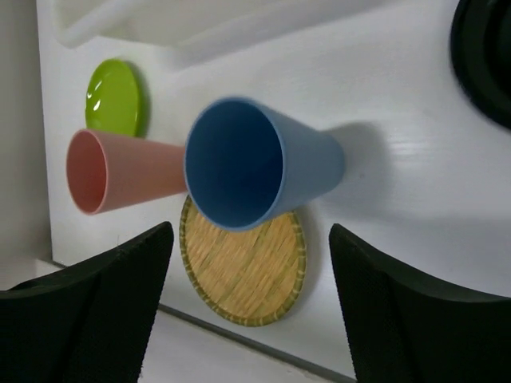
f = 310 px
The blue cup has a depth from the camera of 11 in.
